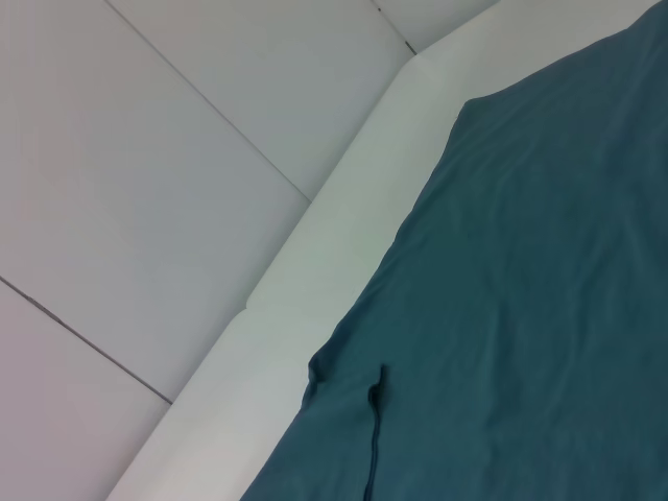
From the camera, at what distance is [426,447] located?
41.3cm

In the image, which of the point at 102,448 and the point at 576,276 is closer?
the point at 576,276

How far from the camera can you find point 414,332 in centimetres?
51.9

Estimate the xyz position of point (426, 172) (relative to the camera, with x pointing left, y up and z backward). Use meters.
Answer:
(-0.103, 0.096, -0.751)

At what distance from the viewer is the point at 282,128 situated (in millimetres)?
1024

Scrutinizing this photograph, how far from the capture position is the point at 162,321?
88.0 cm

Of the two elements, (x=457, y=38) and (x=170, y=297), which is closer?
(x=170, y=297)

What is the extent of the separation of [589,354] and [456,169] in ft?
1.140

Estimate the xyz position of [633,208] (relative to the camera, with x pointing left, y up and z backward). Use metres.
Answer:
(-0.198, 0.030, -0.431)

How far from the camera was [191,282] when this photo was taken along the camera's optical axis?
2.983ft

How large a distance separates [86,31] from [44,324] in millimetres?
391

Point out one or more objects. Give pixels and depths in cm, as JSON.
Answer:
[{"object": "grey tiled floor", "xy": [158, 157], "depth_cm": 89.9}]

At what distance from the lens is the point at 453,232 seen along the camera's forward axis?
59.2 centimetres

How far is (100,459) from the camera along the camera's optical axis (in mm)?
814

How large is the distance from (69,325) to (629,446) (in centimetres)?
69.9

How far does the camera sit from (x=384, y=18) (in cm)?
115.8

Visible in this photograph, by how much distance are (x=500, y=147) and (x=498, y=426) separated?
0.342 meters

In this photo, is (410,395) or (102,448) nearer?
(410,395)
